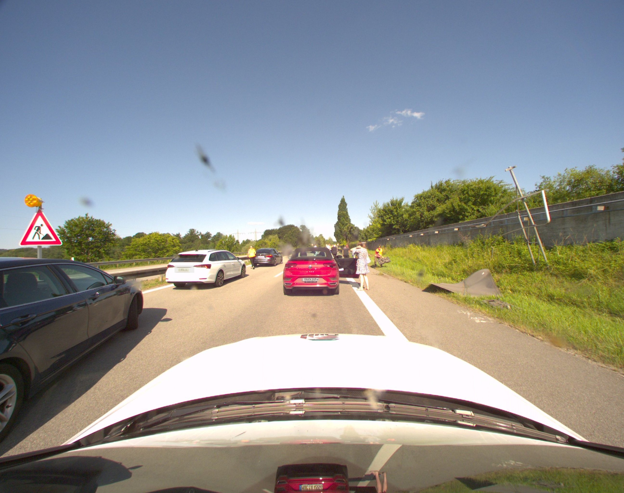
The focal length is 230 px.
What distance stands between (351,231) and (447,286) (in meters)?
47.8

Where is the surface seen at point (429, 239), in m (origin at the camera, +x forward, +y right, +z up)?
(18.76, 9.08, 0.47)

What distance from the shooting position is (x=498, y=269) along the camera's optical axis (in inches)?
362

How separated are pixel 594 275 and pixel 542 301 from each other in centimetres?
150

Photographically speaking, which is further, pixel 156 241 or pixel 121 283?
pixel 156 241

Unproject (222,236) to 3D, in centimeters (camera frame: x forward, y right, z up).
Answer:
(7108, -2872, 244)

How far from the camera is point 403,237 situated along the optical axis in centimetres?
2385

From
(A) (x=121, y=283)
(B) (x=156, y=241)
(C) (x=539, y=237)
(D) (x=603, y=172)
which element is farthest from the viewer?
(B) (x=156, y=241)

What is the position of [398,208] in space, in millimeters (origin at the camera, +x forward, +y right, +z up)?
(29786, 10464, 4591)

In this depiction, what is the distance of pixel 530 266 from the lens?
811 cm

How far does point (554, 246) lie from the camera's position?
8.12 meters

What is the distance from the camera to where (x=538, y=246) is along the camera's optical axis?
888 centimetres

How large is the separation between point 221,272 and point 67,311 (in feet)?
22.6

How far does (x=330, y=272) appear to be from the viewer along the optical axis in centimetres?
698

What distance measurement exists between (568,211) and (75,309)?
13.0 meters

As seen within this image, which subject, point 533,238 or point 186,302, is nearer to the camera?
point 186,302

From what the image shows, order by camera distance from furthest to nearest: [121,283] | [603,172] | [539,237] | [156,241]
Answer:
[156,241], [539,237], [603,172], [121,283]

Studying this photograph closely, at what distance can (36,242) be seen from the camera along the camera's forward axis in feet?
21.9

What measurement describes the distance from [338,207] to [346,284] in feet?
189

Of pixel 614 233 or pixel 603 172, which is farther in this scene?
pixel 603 172

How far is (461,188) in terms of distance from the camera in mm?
16746

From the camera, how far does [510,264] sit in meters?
8.85

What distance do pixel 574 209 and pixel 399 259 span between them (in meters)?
12.2
